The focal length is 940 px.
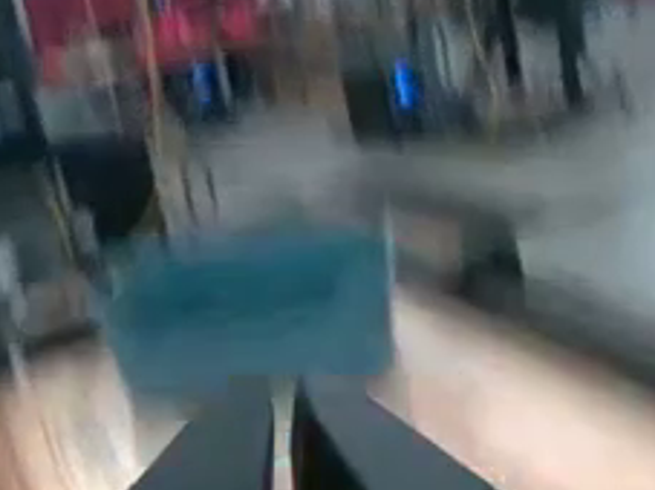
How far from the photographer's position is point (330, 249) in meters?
0.73

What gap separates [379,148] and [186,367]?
3926 millimetres

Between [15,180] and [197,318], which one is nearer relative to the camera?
[15,180]

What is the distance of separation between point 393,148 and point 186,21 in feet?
3.70

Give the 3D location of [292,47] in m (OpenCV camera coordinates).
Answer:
(-0.174, -0.897, 4.299)

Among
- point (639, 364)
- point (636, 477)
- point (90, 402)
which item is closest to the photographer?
point (636, 477)

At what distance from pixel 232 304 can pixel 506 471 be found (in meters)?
0.29

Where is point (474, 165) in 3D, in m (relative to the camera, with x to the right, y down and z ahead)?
(0.610, -0.341, 4.187)

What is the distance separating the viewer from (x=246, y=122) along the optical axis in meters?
4.35

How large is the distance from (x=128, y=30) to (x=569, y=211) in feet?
6.68

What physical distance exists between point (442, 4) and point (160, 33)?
1277 mm

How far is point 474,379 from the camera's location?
632 millimetres

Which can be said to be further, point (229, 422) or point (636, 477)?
point (636, 477)

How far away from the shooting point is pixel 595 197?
12.804 feet

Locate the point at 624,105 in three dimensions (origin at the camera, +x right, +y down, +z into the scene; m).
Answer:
(1.302, -0.626, 4.441)

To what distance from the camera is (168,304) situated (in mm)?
733

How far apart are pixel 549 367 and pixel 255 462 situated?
1.874 ft

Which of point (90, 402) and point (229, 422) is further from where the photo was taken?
point (90, 402)

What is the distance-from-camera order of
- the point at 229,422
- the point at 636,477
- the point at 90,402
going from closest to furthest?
the point at 229,422 → the point at 636,477 → the point at 90,402

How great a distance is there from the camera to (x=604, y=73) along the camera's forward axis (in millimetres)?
4543

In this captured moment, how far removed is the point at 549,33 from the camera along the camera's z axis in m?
4.45

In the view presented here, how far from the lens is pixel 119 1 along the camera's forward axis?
4135mm

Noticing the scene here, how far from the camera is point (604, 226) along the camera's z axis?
3.64 meters
